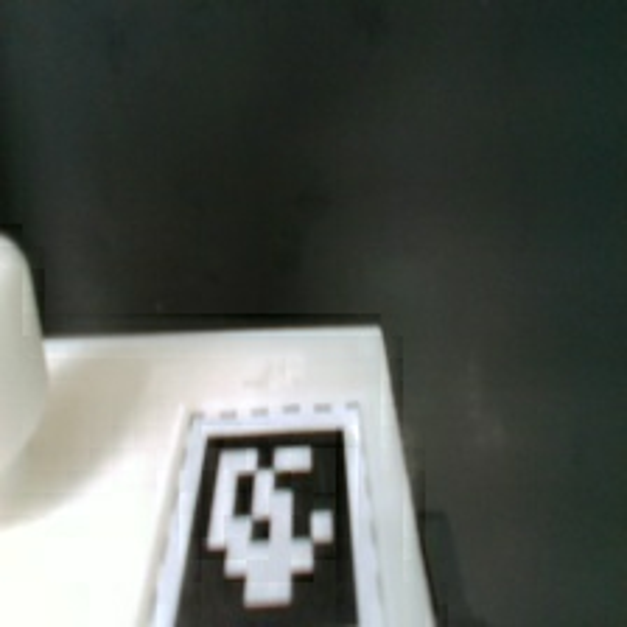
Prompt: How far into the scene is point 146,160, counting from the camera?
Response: ~12.2cm

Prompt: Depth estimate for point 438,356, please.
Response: ~13.7cm

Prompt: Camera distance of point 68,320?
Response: ~13.4cm

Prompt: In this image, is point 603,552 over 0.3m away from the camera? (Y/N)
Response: N

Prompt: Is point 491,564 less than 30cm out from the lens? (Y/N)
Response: Y

